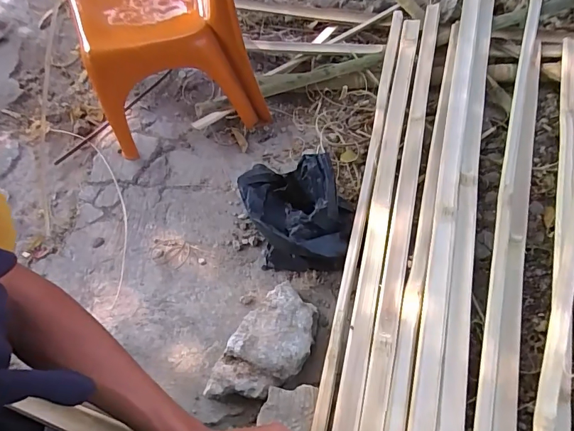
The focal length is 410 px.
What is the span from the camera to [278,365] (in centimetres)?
56.2

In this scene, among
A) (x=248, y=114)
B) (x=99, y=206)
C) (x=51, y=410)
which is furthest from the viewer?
(x=248, y=114)

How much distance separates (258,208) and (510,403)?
435mm

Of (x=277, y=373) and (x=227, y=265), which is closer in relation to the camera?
(x=277, y=373)

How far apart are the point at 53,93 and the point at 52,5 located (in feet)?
1.160

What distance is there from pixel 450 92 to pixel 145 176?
60.2 cm

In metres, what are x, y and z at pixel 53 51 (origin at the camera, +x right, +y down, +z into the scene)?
(-0.592, -0.416, 1.052)

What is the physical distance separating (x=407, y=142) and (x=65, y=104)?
76.5 centimetres

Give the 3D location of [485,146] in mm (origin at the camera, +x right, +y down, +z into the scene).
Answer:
(358, -125, 727)

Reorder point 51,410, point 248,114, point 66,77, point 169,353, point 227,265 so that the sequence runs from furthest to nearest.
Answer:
1. point 66,77
2. point 248,114
3. point 227,265
4. point 169,353
5. point 51,410

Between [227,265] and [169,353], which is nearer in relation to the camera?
[169,353]

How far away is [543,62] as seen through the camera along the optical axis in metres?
0.776

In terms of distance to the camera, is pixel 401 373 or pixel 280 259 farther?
pixel 280 259

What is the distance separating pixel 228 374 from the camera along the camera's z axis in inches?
22.39

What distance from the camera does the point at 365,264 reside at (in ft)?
1.940

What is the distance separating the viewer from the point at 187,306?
66.2 cm

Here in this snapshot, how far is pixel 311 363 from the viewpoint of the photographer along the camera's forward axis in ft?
1.908

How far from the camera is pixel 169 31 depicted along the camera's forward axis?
689 millimetres

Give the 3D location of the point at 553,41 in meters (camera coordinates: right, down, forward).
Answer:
(0.536, -0.349, 0.808)

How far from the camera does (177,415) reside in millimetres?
452

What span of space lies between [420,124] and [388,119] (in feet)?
0.186

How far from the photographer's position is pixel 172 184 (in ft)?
2.616

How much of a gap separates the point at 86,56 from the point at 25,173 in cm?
30.6
